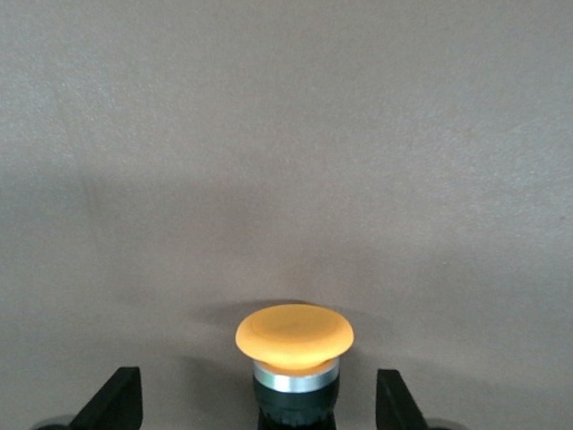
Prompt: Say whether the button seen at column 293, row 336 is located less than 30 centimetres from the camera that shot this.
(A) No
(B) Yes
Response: (B)

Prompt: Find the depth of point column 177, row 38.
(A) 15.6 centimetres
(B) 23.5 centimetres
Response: (A)

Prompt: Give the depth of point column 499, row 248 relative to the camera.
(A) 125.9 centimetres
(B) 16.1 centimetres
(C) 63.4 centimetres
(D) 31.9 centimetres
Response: (B)

